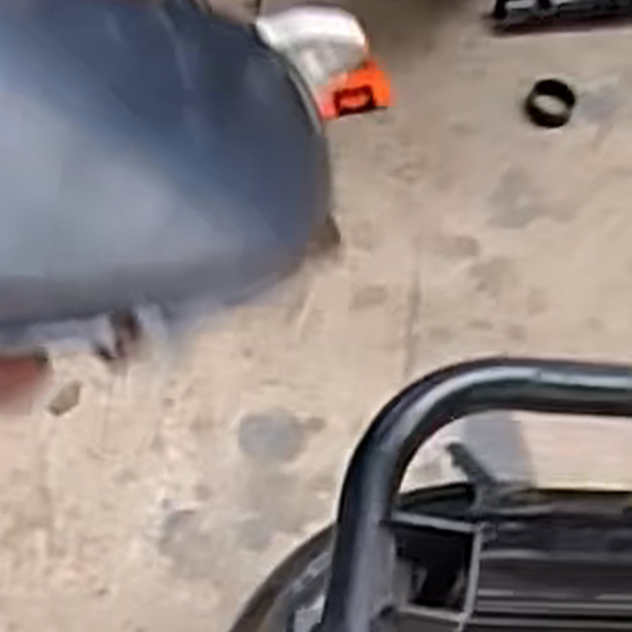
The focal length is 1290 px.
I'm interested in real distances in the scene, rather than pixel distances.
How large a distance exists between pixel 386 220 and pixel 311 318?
0.08m

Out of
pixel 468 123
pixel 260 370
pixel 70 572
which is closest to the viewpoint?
pixel 70 572

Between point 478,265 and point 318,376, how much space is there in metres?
0.12

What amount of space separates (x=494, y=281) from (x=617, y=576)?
252 mm

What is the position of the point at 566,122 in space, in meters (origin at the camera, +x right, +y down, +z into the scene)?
(0.154, -0.120, 0.802)

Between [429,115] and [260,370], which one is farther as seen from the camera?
[429,115]

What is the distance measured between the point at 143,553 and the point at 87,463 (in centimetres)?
5.6

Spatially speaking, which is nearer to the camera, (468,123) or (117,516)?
(117,516)

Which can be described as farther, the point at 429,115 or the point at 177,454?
the point at 429,115

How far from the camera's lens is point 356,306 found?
0.71 meters

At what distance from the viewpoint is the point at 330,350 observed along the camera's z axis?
690 mm

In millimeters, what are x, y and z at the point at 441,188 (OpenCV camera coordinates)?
(74, -75, 763)

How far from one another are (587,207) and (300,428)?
0.769ft

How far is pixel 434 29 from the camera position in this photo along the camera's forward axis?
0.83 m

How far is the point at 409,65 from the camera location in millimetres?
810

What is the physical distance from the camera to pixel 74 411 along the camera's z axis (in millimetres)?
655

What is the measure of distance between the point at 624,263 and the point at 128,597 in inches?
13.61

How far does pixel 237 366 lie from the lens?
677 mm

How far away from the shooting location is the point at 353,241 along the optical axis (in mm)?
715

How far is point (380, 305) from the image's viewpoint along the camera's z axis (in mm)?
712

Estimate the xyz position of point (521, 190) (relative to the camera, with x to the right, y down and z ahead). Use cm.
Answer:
(12.2, -7.5, 77.6)

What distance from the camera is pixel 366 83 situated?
789mm

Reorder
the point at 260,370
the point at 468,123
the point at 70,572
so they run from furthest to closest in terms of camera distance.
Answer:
the point at 468,123 > the point at 260,370 > the point at 70,572
